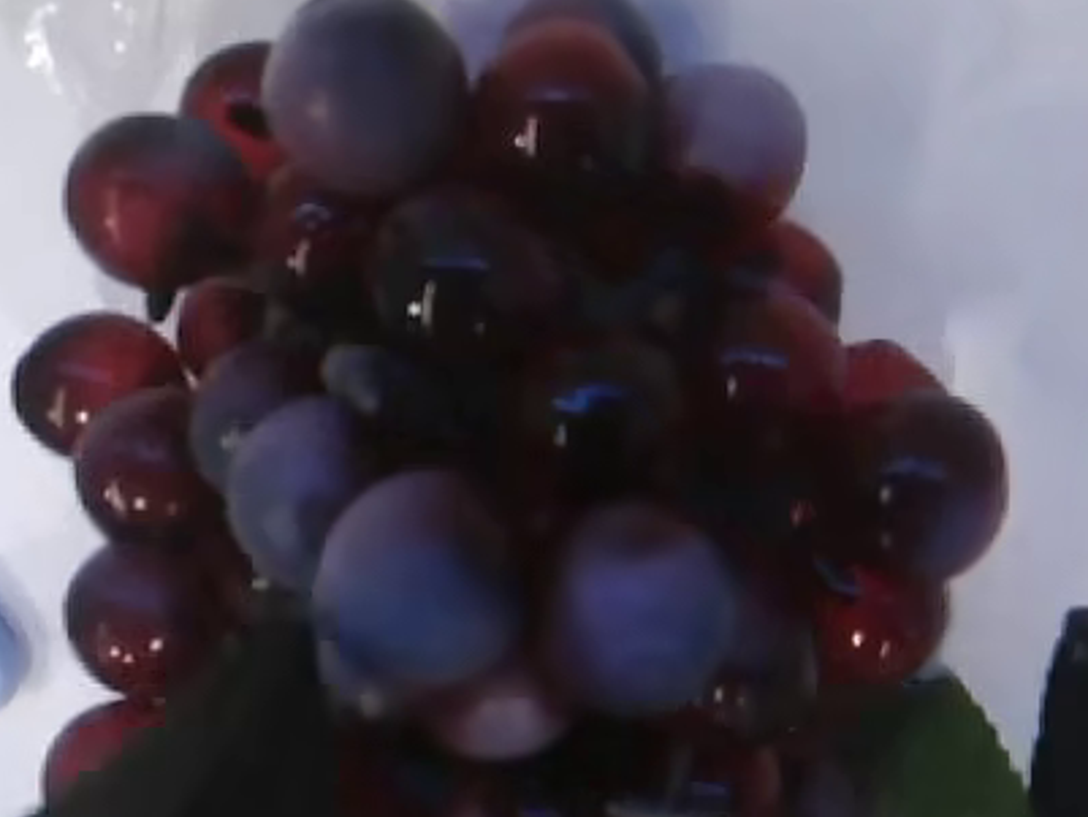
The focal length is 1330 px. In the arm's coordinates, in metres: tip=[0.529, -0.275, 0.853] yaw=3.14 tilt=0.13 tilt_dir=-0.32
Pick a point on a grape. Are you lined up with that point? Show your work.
Grape: at (364, 71)
Going straight down, the gripper lands at: (679, 651)
Offset right in the image ≈ -0.031 m
Offset up in the image ≈ 0.048 m
Image right, in the arm's axes = (cos(yaw), sin(yaw)) = (cos(3.14), sin(3.14)) = (-1.000, 0.002)
Image up, in the arm's axes = (-sin(yaw), cos(yaw)) = (-0.002, -1.000)
Move = offset right × image right + offset up × image up = -0.031 × (-1.000, 0.002) + 0.048 × (-0.002, -1.000) = (0.031, -0.048) m
New position = tip + move = (0.529, -0.275) + (0.031, -0.048) = (0.560, -0.323) m
Distance to move = √(0.031² + (-0.048)²) = 0.057 m
Lined up (within 0.02 m)? 0.057 ≥ 0.02, so no
